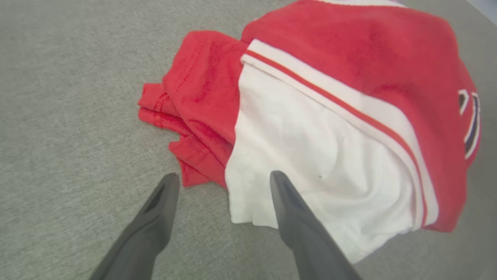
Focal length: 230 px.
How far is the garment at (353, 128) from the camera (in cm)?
14.0
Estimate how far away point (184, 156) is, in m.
0.15
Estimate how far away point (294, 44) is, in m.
0.15
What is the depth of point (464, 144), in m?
0.12
